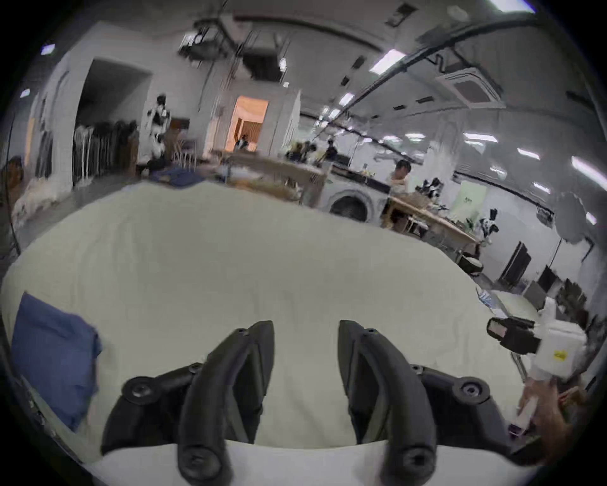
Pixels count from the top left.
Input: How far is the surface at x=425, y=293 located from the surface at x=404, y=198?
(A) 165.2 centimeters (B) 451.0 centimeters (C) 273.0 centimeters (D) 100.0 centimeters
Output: A
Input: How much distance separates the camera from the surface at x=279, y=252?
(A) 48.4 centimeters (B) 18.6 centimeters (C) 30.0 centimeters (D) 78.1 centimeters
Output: A
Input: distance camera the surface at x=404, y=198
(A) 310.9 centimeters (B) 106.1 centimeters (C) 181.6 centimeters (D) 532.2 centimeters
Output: C
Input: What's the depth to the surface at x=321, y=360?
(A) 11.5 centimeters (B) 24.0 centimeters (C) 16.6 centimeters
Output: B
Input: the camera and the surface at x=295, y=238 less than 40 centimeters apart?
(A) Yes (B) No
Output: B
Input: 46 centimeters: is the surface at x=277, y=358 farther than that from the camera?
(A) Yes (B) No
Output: B
